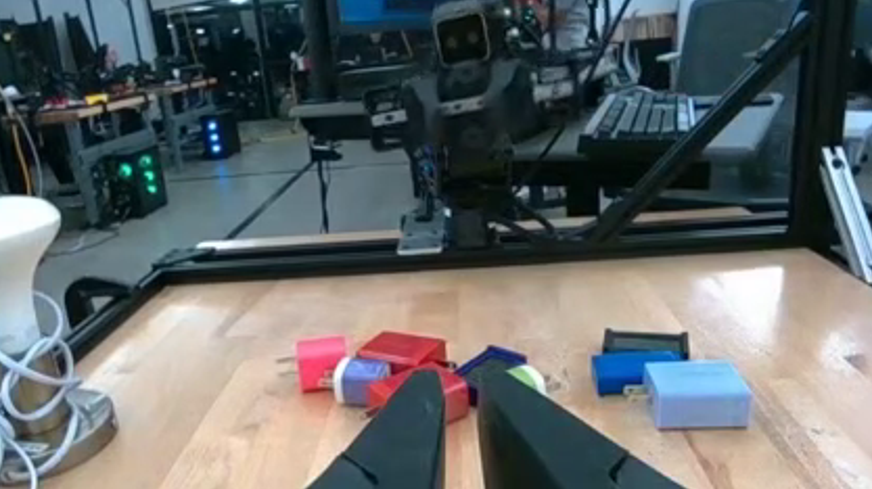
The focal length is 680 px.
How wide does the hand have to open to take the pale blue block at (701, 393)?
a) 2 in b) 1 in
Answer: a
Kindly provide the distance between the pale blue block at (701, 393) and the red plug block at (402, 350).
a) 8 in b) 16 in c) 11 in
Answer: a
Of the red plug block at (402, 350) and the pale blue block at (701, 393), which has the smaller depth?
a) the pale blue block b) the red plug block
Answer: a
